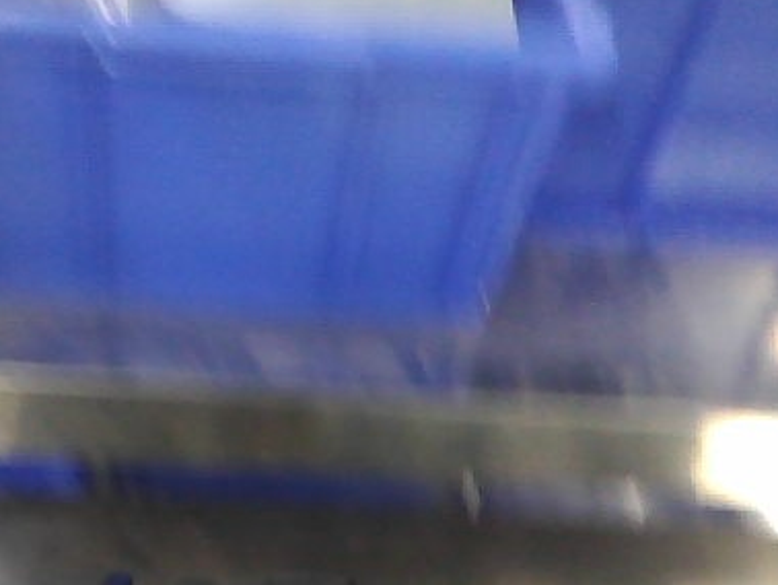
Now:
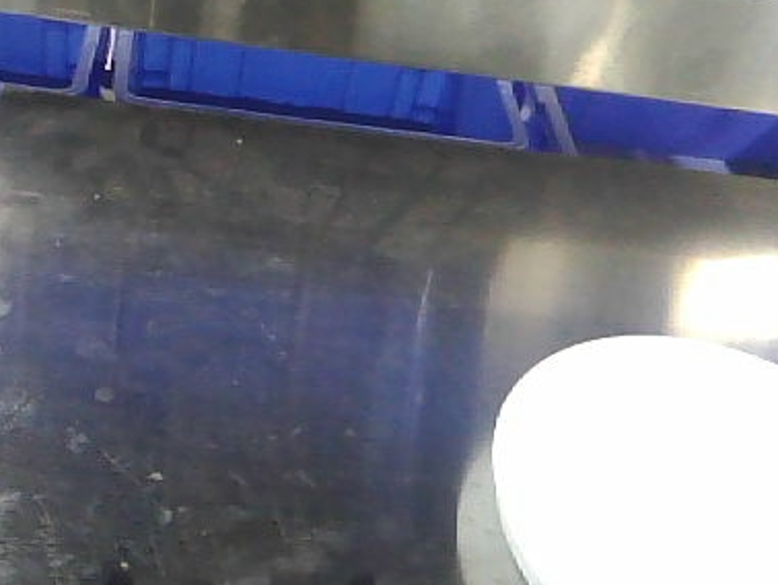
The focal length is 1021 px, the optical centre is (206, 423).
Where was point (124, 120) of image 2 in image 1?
[109, 515]
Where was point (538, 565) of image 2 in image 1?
out of view
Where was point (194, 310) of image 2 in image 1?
out of view
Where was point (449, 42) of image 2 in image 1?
[401, 452]
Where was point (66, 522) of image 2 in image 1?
out of view
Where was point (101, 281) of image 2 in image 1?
out of view
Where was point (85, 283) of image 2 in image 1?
out of view
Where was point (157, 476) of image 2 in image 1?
out of view
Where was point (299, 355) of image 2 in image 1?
out of view
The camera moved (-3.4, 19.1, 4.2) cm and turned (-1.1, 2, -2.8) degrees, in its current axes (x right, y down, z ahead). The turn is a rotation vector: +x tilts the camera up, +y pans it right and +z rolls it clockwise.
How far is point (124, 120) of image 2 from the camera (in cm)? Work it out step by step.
Same point in image 1: (109, 515)
Lens distortion: small
Without the rotation = (109, 515) rotated by (1.1, -2, 2.8) degrees = (69, 490)
Shift in y = 490 - 120 = 370 px
Pixels from centre = 490 - 423 = 67 px
Depth = (focal length * move down - pixels from centre * move ahead) / shift = (1021 * 19.1 - 67 * 4.2) / 370 = (19501.1 - 281.4) / 370 = 19219.7 / 370 = 51.9 cm
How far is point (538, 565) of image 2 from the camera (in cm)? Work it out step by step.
Same point in image 1: out of view, so can't triangulate
Depth by eye ≈ 34.5 cm
